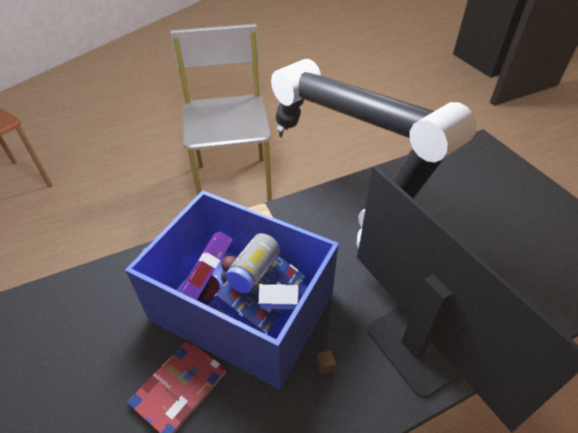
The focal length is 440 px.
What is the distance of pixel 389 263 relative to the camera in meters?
1.05

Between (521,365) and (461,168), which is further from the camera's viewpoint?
(461,168)

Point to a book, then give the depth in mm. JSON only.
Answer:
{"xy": [177, 388], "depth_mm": 1011}

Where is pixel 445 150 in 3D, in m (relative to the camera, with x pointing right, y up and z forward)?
(0.319, 0.135, 0.887)

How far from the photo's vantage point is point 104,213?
8.032ft

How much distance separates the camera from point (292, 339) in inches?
37.61

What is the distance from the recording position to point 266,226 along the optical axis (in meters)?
1.13

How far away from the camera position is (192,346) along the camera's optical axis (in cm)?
108.2

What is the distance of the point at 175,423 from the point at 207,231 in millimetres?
511

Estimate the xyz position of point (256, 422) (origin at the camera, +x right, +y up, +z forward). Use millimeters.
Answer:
(-74, -462, 975)

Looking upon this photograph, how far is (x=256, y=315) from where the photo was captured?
101.9 cm

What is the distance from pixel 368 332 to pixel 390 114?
0.55m

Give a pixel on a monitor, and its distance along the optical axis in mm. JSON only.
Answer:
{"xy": [456, 312], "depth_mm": 894}

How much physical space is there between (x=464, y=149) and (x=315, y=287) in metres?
0.99

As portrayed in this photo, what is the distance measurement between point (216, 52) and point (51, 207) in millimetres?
1283

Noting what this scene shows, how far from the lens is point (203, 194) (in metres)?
1.17

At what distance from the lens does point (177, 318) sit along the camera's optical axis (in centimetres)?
104.3

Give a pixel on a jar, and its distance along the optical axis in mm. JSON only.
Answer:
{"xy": [253, 262], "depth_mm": 1008}

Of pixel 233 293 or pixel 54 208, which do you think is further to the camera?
pixel 54 208

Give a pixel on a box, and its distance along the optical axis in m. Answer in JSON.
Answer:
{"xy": [278, 297], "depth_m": 0.972}

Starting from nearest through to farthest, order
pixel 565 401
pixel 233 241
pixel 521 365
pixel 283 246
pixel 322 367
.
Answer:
1. pixel 521 365
2. pixel 322 367
3. pixel 283 246
4. pixel 233 241
5. pixel 565 401
